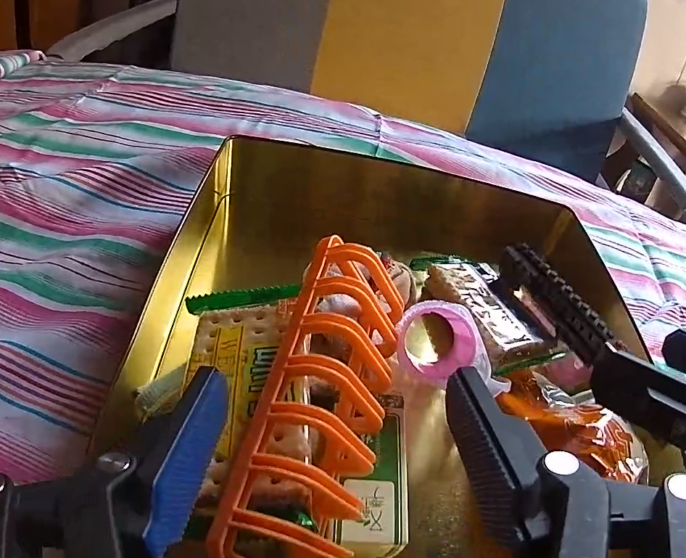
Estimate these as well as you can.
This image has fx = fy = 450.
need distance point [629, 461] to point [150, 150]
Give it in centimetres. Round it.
40 centimetres
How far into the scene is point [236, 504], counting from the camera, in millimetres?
111 millimetres
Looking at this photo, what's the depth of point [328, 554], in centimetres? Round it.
12 centimetres
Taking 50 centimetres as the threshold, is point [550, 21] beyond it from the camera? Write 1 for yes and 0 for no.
1
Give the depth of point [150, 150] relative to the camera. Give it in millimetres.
353 millimetres
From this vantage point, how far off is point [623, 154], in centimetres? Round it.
117 centimetres
